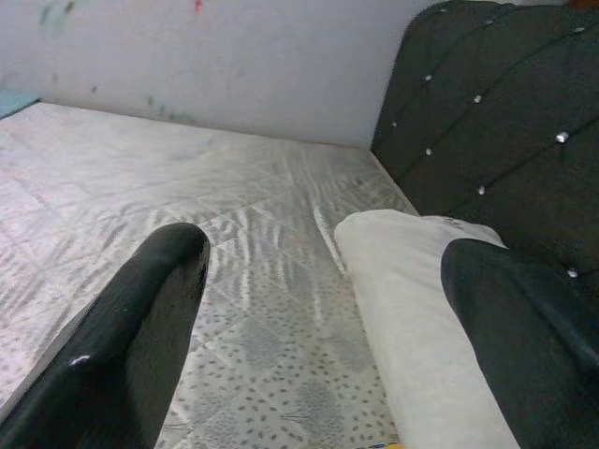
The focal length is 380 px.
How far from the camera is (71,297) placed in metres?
0.592

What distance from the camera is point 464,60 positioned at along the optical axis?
0.964m

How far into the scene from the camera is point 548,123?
714mm

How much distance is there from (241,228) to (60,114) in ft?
2.576

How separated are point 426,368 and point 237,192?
0.663 metres

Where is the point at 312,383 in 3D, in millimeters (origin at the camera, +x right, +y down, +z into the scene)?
(13, 239, 565)

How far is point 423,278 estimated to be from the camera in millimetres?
602

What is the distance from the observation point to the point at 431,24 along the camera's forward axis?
1.142 m

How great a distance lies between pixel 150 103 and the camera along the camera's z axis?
1.300 metres

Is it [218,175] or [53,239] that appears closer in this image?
[53,239]

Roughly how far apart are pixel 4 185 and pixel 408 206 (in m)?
1.011

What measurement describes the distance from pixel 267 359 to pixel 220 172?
2.053ft

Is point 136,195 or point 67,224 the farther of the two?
point 136,195

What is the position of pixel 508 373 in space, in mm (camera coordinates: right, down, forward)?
(41, 30, 76)

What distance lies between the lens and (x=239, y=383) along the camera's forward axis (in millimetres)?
534

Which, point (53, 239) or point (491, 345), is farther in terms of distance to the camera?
point (53, 239)

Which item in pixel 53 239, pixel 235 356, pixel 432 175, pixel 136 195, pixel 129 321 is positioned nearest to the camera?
pixel 129 321

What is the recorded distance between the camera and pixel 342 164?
1302 millimetres

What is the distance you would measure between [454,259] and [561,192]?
722 millimetres

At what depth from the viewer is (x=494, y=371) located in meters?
0.080

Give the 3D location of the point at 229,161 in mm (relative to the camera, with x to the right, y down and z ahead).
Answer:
(-223, -190, 1144)

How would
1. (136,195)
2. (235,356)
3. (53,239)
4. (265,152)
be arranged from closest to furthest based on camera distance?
(235,356) → (53,239) → (136,195) → (265,152)

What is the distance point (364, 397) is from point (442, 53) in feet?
3.072
